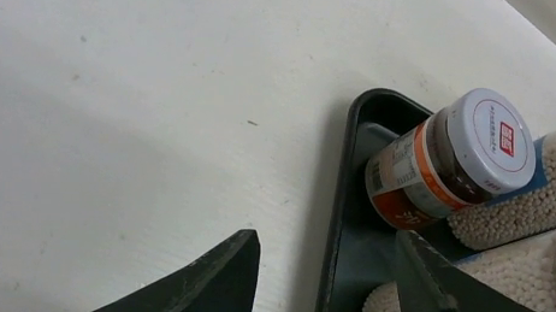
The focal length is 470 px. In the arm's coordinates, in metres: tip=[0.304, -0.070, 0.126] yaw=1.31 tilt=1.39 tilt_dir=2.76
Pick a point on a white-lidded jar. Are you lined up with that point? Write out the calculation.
White-lidded jar: at (471, 154)
Spot straight below the gripper: (200, 308)
Error right in the picture ~ 0.100 m
Error up in the picture ~ 0.074 m
Picture right, in the arm's axes = (cos(yaw), sin(yaw)) = (cos(1.31), sin(1.31)) = (0.258, 0.966)
Picture up, in the arm's axes = (-sin(yaw), cos(yaw)) = (-0.966, 0.258)
Move = error right * picture right + error up * picture up = 0.100 * (0.258, 0.966) + 0.074 * (-0.966, 0.258) = (-0.046, 0.116) m
Goal = tip + move = (0.304, -0.070) + (-0.046, 0.116) = (0.258, 0.046) m
Length of the move = sqrt((-0.046)**2 + 0.116**2) = 0.125 m
Lined up (within 0.02 m)? 0.125 >= 0.02, so no
